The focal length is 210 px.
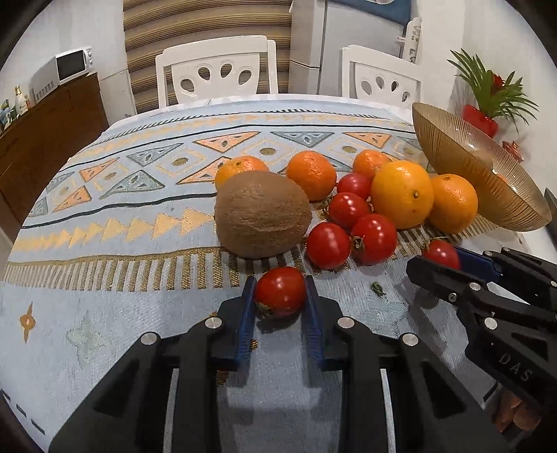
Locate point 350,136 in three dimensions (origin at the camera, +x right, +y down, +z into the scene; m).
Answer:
(0.098, -0.127, 0.265)

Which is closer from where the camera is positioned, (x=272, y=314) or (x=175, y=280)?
(x=272, y=314)

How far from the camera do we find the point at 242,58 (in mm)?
487

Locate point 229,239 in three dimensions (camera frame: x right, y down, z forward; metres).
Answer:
(-0.028, 0.006, 0.121)

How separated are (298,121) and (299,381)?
30.7 centimetres

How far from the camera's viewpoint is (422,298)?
12.1cm

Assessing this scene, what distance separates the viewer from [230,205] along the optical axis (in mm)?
114

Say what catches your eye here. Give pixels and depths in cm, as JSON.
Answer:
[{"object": "small tomato", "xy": [280, 291], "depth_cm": 10.0}, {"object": "table", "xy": [104, 314], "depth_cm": 10.2}]

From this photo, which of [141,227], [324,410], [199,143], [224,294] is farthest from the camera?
[199,143]

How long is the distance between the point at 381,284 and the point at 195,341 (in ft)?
0.389

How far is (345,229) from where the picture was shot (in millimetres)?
155

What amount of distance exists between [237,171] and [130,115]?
1.905 meters

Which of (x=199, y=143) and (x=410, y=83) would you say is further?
(x=410, y=83)

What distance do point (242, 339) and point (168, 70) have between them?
28.23 inches

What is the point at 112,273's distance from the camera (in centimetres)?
12.3

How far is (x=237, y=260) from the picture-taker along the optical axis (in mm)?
140

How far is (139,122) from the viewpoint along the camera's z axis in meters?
0.337

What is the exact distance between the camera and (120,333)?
0.318 ft
